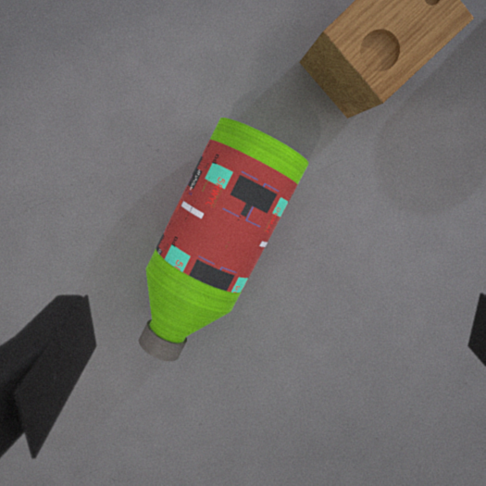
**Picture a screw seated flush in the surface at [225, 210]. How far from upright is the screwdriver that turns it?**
8 degrees

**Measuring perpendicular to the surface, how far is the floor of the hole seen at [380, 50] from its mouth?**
0.5 centimetres

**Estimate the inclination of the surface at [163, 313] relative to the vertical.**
51 degrees

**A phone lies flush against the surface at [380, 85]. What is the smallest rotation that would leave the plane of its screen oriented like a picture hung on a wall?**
90 degrees

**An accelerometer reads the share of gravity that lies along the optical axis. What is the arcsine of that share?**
79 degrees

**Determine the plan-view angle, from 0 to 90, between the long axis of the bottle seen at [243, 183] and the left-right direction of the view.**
63 degrees

